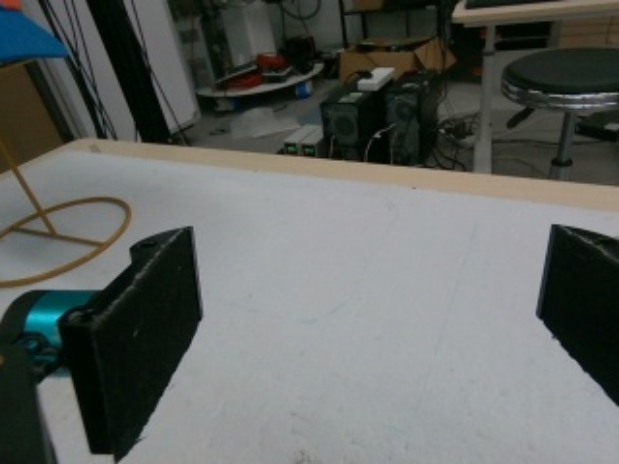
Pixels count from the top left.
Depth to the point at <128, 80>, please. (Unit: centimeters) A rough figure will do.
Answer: ~133 centimeters.
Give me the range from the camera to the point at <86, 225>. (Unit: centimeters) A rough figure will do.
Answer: ~48 centimeters.
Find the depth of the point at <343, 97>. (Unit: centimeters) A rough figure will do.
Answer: ~165 centimeters.
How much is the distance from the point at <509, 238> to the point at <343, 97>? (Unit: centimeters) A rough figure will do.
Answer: ~142 centimeters.
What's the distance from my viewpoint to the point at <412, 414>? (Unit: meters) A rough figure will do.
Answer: ~0.23 meters.
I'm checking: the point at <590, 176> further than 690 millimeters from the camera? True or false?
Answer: True.
